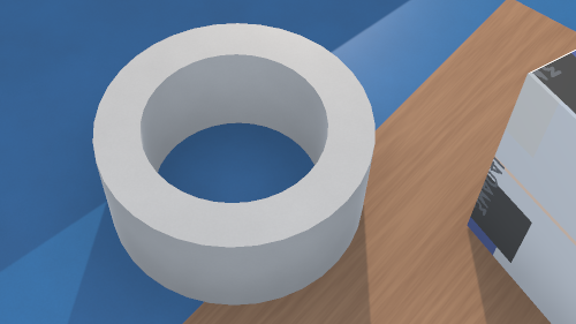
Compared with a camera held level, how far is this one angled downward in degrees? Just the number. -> 55
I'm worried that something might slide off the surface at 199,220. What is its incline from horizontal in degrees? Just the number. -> 0
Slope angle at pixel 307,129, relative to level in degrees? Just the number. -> 90
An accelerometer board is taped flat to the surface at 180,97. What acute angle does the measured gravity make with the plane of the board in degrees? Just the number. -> 0
